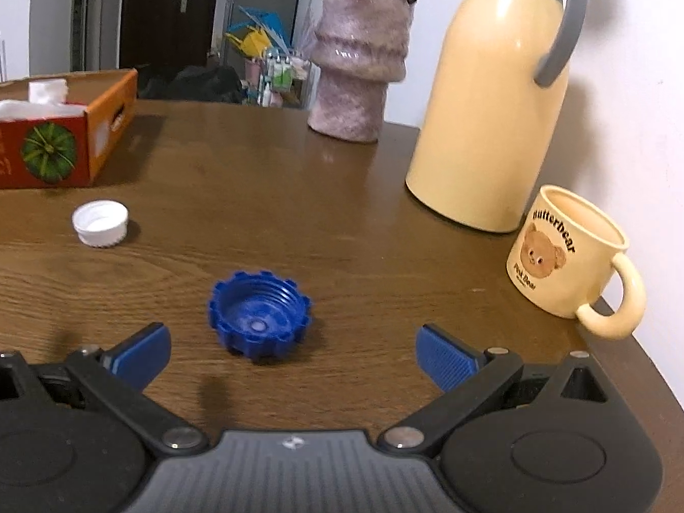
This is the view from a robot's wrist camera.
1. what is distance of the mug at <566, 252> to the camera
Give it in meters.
That's 0.230 m.
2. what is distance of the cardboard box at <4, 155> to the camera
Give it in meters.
That's 0.266 m.
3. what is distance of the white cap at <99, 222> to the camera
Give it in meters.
That's 0.242 m.
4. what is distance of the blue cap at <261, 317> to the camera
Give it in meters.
That's 0.203 m.
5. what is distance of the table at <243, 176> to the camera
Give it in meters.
That's 0.371 m.
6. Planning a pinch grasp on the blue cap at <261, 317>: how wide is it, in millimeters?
Close to 53 mm.
